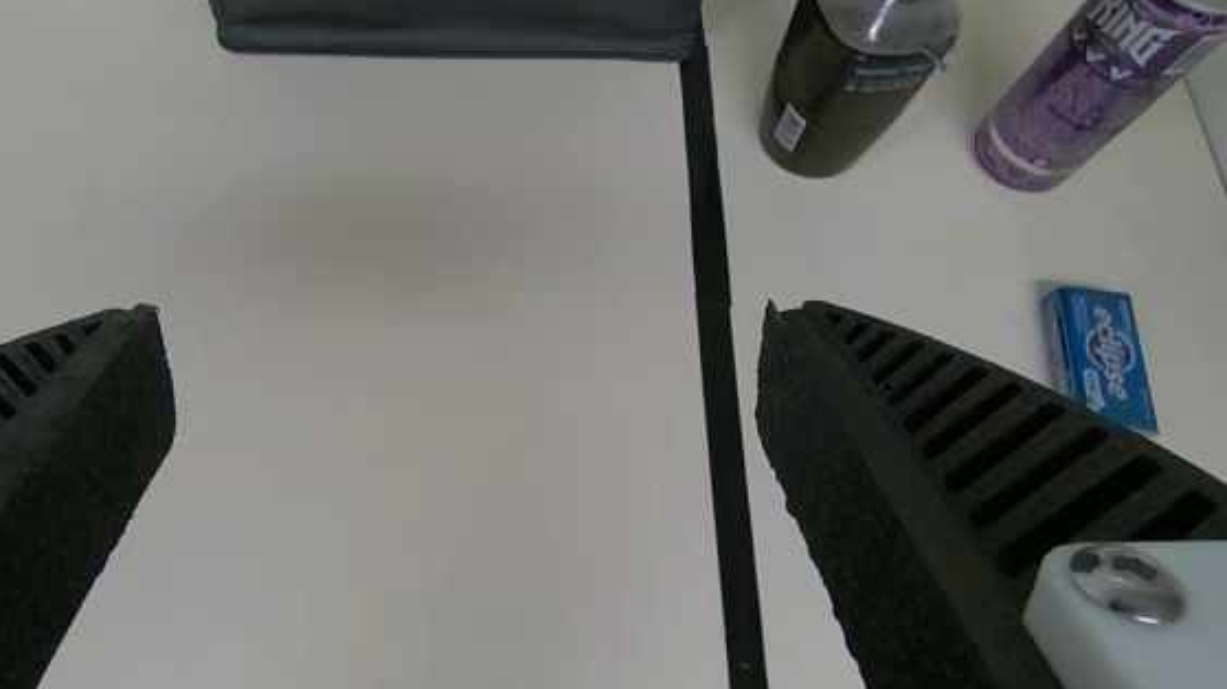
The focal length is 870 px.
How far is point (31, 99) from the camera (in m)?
0.524
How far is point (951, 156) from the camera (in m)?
0.518
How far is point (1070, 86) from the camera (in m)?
0.436
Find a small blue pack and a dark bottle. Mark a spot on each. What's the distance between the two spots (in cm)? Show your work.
Small blue pack: at (1100, 358), depth ≈ 44.2 cm
Dark bottle: at (852, 55), depth ≈ 40.7 cm
Offset in the image plane ≈ 20.5 cm
Depth offset = 44.2 - 40.7 = 3.5 cm
Straight-line distance = √(offset in the image plane² + depth offset²) = √(20.5² + 3.5²) = 20.8 cm
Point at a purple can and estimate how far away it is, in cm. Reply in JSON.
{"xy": [1107, 69], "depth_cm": 41.2}
